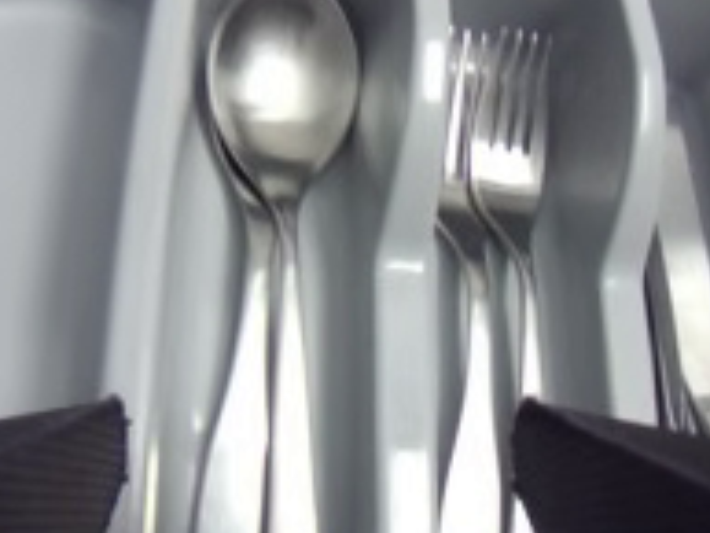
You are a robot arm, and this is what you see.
- Does the surface at (619, 494) appear closer to the camera than the surface at (450, 523) in this picture? (Y/N)
- Y
- Give me the range from the camera to the polished steel spoon at (285, 64). In centimeters, please.
- About 22.6 cm
- Determine whether the surface at (693, 27) or the surface at (270, 483) is closer to the camera.
- The surface at (270, 483)
- What's the camera's distance to the surface at (193, 358) in centimeters?
- About 20.9 cm
